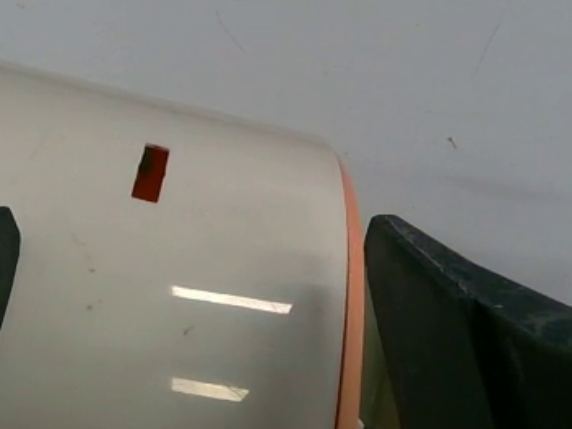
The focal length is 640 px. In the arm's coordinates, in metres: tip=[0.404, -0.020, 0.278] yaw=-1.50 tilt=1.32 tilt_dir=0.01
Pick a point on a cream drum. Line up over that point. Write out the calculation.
Cream drum: pixel (78, 296)
Going straight down, the gripper lands at: (179, 243)
Gap right in the picture ≈ -0.024 m
Gap up in the picture ≈ -0.015 m
Picture right, in the arm's axes = (cos(yaw), sin(yaw)) = (cos(-1.50), sin(-1.50)) = (0.071, -0.997)
Picture up, in the arm's axes = (-sin(yaw), cos(yaw)) = (0.997, 0.071)
Move = gap right × picture right + gap up × picture up = -0.024 × (0.071, -0.997) + (-0.015) × (0.997, 0.071) = (-0.017, 0.023) m
Goal = tip + move = (0.404, -0.020) + (-0.017, 0.023) = (0.387, 0.003) m
Length of the move = √((-0.017)² + 0.023²) = 0.029 m
Lined up already (within 0.02 m)? 0.029 ≥ 0.02, so no
